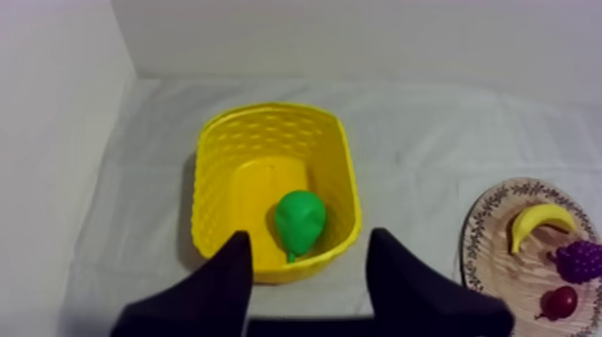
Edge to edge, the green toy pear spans 7.1 cm.
